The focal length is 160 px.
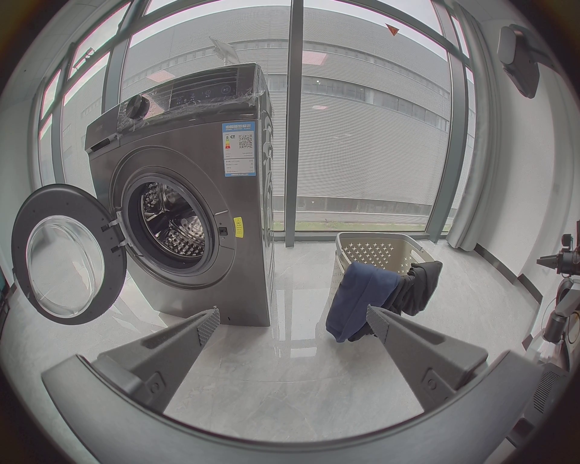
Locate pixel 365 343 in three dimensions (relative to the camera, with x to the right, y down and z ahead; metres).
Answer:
(0.316, 0.466, 0.529)

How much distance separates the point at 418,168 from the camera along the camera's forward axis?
1074mm

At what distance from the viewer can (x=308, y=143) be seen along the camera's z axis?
982 millimetres

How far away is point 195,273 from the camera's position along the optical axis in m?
0.447

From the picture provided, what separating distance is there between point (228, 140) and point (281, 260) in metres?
0.846

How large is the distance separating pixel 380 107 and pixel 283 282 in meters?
1.376

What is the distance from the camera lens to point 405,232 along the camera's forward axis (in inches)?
53.02

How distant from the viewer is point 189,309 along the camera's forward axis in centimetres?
54.0

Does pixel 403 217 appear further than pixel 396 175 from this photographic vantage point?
Yes

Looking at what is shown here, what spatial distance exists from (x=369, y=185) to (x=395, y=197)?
12.06 inches

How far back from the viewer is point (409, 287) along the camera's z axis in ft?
1.434

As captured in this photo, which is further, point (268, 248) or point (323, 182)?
point (323, 182)

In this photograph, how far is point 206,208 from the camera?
353 mm

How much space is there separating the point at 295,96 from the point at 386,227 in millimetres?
1282

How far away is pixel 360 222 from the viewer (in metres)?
1.294

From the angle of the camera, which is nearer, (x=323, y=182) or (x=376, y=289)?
(x=376, y=289)

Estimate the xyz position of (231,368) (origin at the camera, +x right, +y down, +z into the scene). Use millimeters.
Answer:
(-211, 498, 441)

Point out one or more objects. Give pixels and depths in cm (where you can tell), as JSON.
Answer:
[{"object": "basket", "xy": [387, 250], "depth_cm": 67.5}, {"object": "clothes", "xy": [362, 293], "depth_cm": 40.6}, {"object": "drum", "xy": [172, 223]}]
